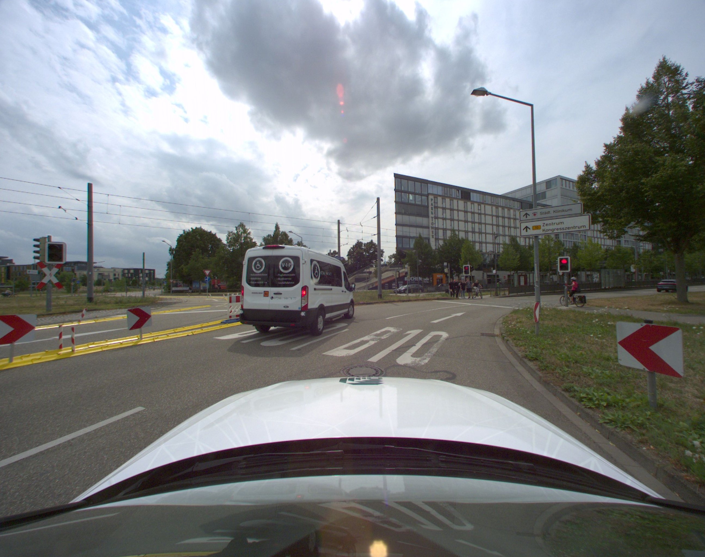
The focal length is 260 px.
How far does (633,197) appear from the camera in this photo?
1497 centimetres

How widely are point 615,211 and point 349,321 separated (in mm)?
21115

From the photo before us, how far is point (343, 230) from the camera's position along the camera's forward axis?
28.0m

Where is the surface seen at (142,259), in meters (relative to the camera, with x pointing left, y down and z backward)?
(18.76, -1.50, -23.05)

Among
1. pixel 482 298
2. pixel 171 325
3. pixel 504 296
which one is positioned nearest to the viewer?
pixel 171 325

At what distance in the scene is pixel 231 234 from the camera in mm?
49023

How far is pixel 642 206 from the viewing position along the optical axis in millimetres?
15780

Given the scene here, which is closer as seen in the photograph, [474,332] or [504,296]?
[474,332]

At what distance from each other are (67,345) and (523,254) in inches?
2906

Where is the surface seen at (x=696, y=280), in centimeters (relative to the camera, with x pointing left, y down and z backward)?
(-6926, 78, -5384)

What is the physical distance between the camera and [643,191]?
1468 centimetres

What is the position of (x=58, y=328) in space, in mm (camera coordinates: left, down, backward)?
(6255, 1073, -5526)

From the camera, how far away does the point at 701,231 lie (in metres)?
13.3

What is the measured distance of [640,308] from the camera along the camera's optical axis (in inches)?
572

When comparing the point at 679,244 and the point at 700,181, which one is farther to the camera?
the point at 679,244

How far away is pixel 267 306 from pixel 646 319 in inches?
532

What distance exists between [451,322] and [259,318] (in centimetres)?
708

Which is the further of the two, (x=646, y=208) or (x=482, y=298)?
(x=482, y=298)

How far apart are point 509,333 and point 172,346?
28.5 ft

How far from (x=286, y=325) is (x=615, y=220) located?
20087 mm

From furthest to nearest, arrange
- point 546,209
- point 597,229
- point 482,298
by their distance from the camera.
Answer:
1. point 482,298
2. point 597,229
3. point 546,209

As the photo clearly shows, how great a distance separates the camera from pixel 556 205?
37.7 ft

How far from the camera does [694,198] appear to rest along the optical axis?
13.8 m
